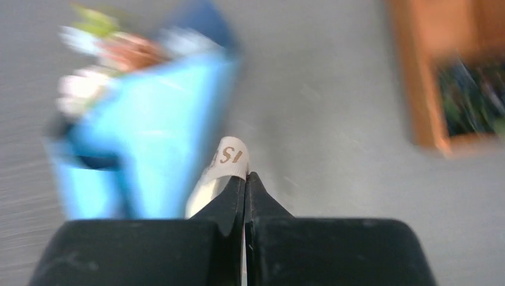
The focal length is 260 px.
The gripper's remaining advance to be level with the orange tray at (443,89) is 5.1 in.
To line up with the orange tray at (443,89), the gripper must shift right.
